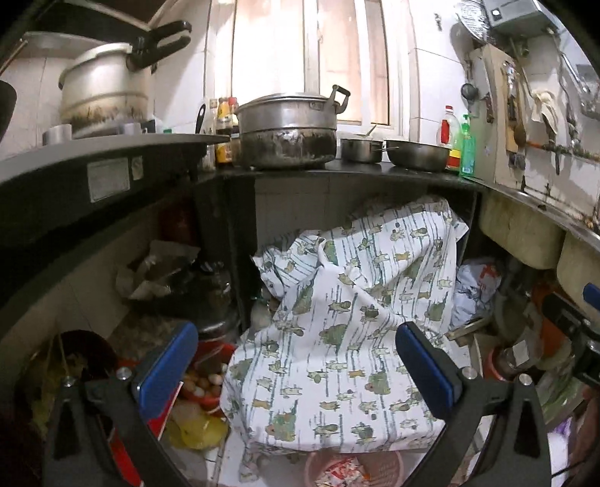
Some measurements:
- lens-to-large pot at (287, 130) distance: 46.6 centimetres
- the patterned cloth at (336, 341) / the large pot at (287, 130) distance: 51.2 centimetres
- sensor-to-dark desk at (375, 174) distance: 51.9 centimetres
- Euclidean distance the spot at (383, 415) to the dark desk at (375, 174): 56.0 centimetres
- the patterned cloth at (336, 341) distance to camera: 55.0 centimetres
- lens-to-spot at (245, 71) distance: 82.1 centimetres
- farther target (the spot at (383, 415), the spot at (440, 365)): the spot at (383, 415)
